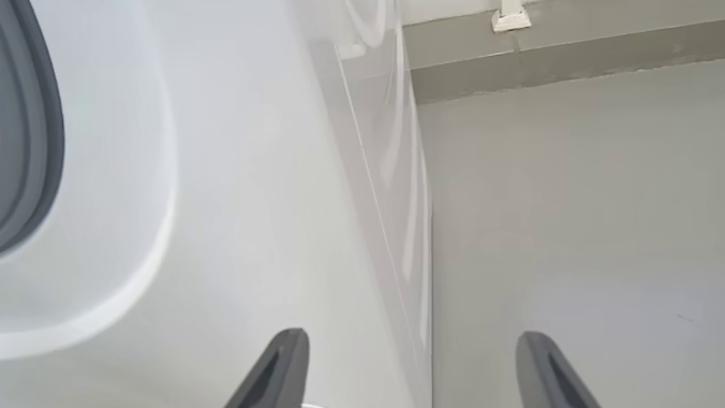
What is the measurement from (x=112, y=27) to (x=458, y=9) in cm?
90.1

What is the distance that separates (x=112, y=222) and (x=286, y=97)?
6.04 inches

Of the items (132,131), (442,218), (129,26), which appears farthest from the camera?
(442,218)

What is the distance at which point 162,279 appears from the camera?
0.324 metres

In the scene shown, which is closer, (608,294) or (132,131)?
(132,131)

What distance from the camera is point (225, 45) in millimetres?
232

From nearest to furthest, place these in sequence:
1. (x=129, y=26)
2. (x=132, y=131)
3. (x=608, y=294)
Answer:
(x=129, y=26)
(x=132, y=131)
(x=608, y=294)

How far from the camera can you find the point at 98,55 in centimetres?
26.0

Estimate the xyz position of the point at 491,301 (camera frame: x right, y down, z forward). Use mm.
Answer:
(151, 112, 591)

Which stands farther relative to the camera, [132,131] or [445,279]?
[445,279]

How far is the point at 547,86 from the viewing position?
3.094ft

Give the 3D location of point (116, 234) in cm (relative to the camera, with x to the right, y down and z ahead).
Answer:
(-14.9, 1.9, 32.9)

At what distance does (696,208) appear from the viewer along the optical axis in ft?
2.035

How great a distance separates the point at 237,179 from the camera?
10.80 inches

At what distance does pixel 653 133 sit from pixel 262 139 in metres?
0.699

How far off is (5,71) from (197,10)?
0.114 m

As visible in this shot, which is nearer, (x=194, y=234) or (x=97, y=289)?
(x=194, y=234)

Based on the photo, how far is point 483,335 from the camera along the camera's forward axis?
55.4 centimetres

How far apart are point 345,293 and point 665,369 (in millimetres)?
349

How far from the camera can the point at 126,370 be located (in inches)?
15.34

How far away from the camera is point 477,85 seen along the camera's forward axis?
3.160 feet

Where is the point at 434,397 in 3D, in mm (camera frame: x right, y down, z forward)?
(74, 194, 505)

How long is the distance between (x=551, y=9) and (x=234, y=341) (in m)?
0.957
